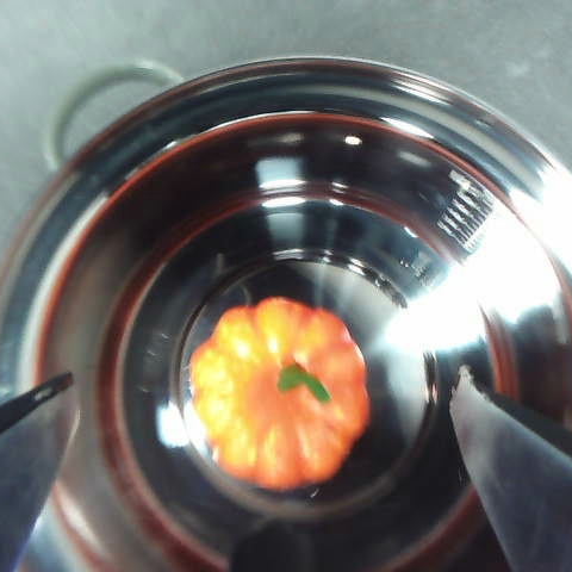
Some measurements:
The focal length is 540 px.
the 3d offset from hand to the pumpkin at [279, 392] in hand frame
Tell me briefly.
0.2 inches to the right, 2.1 inches down and 3.2 inches forward in the hand's frame.
